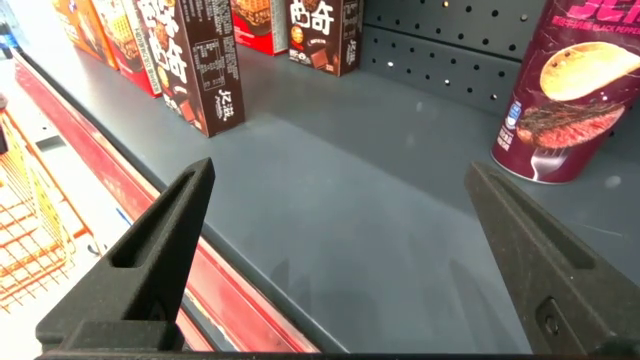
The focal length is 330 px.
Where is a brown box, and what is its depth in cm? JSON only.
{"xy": [323, 20], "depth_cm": 41.7}
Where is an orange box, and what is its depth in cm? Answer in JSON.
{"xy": [87, 23], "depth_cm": 45.0}
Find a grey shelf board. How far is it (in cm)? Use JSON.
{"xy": [343, 224], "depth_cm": 25.1}
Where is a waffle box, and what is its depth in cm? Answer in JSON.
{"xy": [252, 23], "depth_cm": 48.4}
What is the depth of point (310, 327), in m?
0.187
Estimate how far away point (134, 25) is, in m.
0.340
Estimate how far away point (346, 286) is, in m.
0.211
